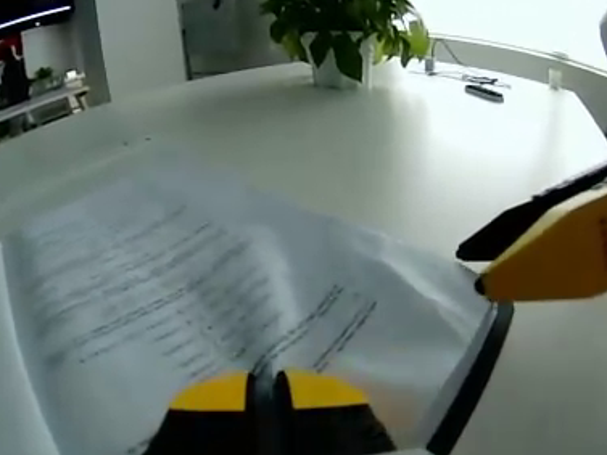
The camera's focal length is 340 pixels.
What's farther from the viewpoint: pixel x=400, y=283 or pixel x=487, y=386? Pixel x=400, y=283.
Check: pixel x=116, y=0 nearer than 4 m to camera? Yes.
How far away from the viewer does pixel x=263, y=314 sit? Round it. ~0.15 m.
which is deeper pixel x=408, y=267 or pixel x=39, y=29 Pixel x=39, y=29.
